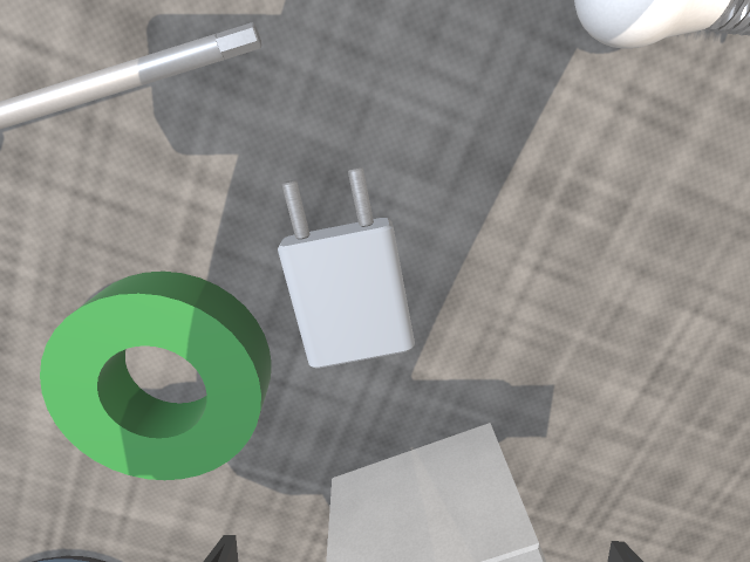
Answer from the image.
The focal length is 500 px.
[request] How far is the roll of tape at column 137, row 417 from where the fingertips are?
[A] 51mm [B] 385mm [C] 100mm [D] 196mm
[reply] C
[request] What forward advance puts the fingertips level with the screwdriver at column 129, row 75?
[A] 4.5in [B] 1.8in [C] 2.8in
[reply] B
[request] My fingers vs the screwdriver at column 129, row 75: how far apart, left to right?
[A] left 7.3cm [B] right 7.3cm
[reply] A
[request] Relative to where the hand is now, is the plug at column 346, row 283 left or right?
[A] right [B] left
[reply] B
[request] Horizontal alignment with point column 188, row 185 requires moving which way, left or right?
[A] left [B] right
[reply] A
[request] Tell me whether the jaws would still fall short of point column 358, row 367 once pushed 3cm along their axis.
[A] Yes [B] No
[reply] A
